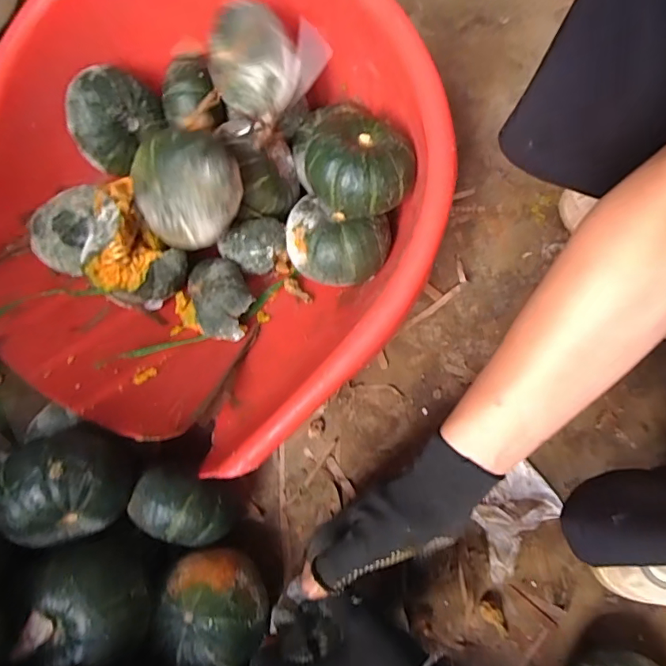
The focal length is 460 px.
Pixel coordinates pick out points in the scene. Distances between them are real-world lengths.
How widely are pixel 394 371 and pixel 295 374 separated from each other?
0.106m

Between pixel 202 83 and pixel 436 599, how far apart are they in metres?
0.558

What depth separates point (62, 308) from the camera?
488 mm

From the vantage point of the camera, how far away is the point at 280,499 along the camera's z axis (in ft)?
1.464

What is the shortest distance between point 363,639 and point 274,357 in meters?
0.257

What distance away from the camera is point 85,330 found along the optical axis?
0.473 metres

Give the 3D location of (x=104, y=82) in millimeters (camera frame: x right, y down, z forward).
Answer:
(-230, -251, 508)

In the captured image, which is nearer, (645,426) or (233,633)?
(233,633)

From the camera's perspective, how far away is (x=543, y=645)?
0.380 meters

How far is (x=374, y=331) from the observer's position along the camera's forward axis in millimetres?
366

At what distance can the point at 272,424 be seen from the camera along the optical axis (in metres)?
0.377

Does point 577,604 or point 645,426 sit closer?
point 577,604

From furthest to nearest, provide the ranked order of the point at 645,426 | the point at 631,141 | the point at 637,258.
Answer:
the point at 645,426
the point at 631,141
the point at 637,258

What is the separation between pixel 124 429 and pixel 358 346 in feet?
0.666

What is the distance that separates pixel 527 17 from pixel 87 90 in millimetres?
553

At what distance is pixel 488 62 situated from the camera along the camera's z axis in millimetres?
617

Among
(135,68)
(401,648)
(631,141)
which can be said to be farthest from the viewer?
(135,68)

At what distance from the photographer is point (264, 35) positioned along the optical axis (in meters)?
0.439

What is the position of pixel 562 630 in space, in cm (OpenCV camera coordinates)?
(20.5, 26.6, 38.4)

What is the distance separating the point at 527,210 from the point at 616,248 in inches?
12.84

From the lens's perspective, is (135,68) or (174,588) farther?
(135,68)

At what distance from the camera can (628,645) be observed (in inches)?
14.55

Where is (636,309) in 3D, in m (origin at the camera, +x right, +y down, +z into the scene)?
(0.166, -0.012, 0.244)
